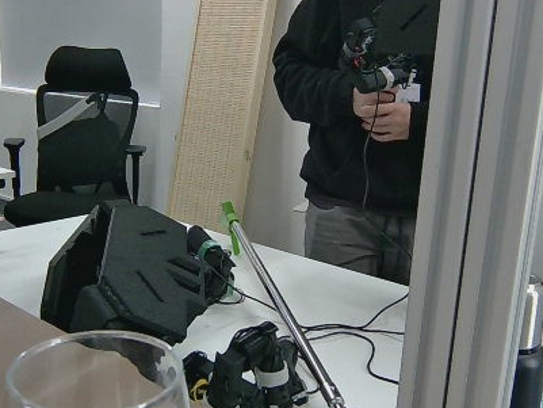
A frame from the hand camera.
- So how far away from us is the spot at pixel (220, 178) in this picture? Measure in meters. Number only.
= 2.72
- How much distance separates the camera from the spot at pixel (20, 331)? Measure in meters. Number only.
= 0.69
- From where the camera sits, does the spot at pixel (226, 167) lie nearer than the spot at pixel (91, 247)? True or false?
= false
